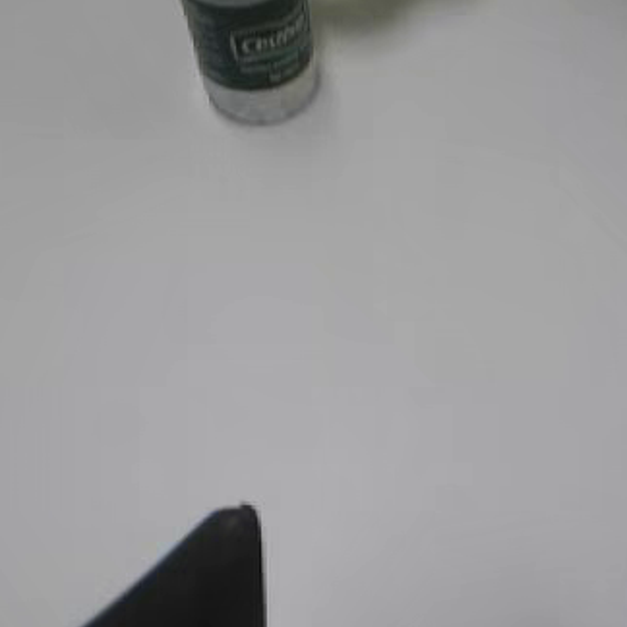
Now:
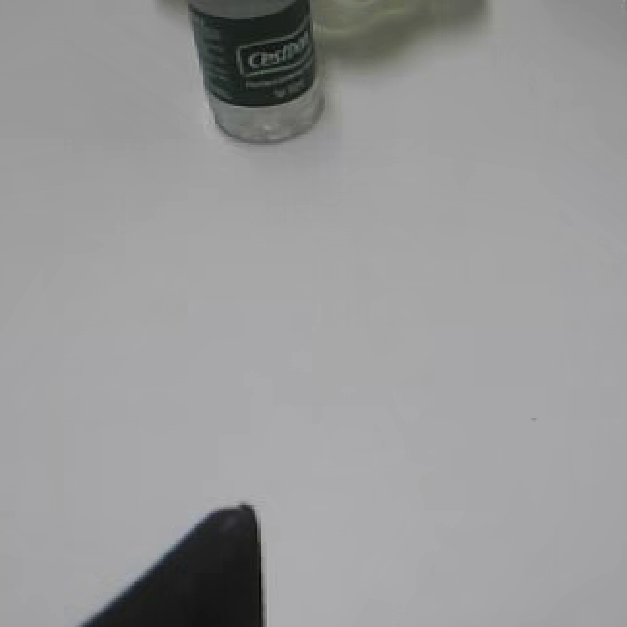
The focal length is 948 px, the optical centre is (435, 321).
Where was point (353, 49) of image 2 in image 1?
[348, 13]
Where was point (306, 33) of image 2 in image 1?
[301, 14]
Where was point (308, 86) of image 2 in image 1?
[304, 65]
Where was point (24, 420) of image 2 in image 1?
[31, 423]
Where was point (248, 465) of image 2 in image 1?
[252, 469]
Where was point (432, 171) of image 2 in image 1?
[431, 153]
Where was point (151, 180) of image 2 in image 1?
[147, 164]
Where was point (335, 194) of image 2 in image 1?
[333, 179]
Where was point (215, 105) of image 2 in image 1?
[210, 87]
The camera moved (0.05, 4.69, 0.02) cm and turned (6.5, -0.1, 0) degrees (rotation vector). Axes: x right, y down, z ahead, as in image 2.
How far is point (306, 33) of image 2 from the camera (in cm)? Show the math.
In image 1: (301, 14)
Lens distortion: small
Corrected for the turn = (301, 14) rotated by (-6.5, 0.1, 0) degrees = (307, 129)
Shift in y = 129 - 33 = 96 px
Pixels from centre = 129 - 321 = -192 px
Depth = (focal length * move down - pixels from centre * move ahead) / shift = (948 * 4.69 - (-192) * 0.02) / 96 = (4446.12 - (-3.84)) / 96 = 4449.96 / 96 = 46.4 cm
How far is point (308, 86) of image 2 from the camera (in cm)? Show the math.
In image 1: (304, 65)
Lens distortion: small
Corrected for the turn = (304, 65) rotated by (-6.5, 0.1, 0) degrees = (309, 177)
Shift in y = 177 - 86 = 91 px
Pixels from centre = 177 - 321 = -144 px
Depth = (focal length * move down - pixels from centre * move ahead) / shift = (948 * 4.69 - (-144) * 0.02) / 91 = (4446.12 - (-2.88)) / 91 = 4449 / 91 = 48.9 cm
